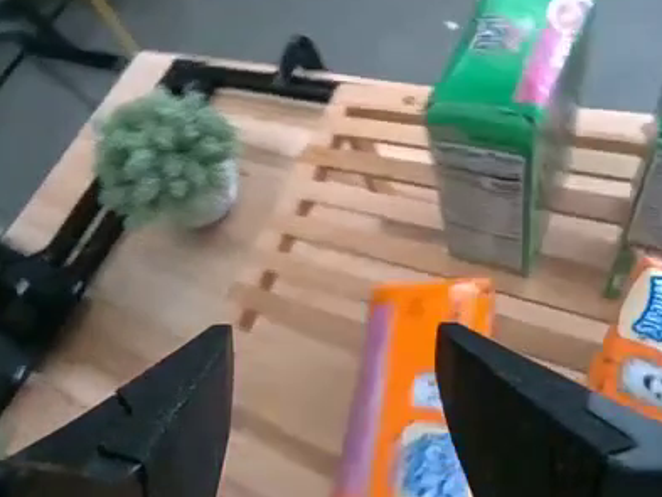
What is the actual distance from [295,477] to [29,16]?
299.2 centimetres

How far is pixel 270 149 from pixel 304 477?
0.418m

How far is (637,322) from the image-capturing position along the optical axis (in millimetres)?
144

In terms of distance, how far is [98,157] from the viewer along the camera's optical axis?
0.518 m

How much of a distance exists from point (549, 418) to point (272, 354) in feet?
0.820

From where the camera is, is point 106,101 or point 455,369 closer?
point 455,369

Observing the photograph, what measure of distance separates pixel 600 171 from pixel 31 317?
0.541 meters

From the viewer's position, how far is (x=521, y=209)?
22.9cm

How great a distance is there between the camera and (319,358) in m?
0.300

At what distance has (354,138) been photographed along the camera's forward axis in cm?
37.1

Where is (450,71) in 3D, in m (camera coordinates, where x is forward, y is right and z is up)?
(0.201, 0.043, 0.064)

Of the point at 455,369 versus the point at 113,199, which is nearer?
the point at 455,369

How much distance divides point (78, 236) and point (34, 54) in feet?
8.654

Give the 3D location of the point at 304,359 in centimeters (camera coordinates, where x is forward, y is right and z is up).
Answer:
(30.2, -1.5, -6.2)

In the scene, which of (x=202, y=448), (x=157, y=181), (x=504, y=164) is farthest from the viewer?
(x=157, y=181)

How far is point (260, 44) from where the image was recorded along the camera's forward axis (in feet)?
6.930

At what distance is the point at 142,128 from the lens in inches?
19.69

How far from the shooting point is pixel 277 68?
2.182 ft

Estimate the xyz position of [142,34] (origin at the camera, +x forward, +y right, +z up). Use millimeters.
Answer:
(2435, -865, 979)

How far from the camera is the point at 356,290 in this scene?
1.022 ft

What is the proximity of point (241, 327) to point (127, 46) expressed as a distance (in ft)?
7.997

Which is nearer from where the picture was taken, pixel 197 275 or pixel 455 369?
pixel 455 369

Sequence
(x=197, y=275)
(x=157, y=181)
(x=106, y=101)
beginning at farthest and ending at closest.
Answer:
1. (x=106, y=101)
2. (x=197, y=275)
3. (x=157, y=181)
